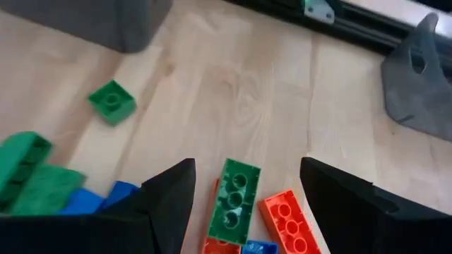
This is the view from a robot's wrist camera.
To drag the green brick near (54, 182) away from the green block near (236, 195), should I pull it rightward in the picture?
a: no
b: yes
a

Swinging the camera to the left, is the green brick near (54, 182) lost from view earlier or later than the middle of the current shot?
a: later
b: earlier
a

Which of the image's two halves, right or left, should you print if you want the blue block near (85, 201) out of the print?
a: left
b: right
b

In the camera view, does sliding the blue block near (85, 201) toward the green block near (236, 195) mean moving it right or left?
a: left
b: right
b

